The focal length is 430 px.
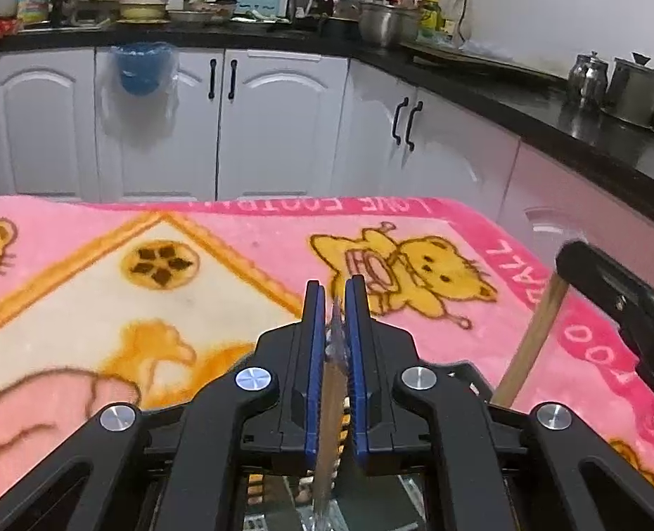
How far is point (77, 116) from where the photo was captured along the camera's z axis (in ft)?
3.702

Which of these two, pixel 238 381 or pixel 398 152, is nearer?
pixel 238 381

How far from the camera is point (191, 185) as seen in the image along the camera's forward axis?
139.6 centimetres

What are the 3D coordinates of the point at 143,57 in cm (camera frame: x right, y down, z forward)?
(-51.5, -56.0, 102.3)

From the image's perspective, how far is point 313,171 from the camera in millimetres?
1479

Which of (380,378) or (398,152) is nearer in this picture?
(380,378)

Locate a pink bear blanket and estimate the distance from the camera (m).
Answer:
(62, 309), 0.363 m

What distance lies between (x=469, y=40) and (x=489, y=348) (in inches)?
57.96

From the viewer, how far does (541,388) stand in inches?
14.34

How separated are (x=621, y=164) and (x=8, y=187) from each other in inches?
64.27

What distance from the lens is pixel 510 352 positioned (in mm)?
407

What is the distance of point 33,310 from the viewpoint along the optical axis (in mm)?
351

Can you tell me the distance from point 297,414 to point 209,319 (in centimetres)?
33.3

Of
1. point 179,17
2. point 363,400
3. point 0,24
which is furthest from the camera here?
point 179,17

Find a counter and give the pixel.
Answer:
(572, 118)

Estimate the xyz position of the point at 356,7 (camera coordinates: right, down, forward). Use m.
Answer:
(0.114, -0.986, 1.453)

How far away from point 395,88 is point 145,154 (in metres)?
0.811

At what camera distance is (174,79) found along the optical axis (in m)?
1.163

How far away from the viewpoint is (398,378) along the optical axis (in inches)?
3.21
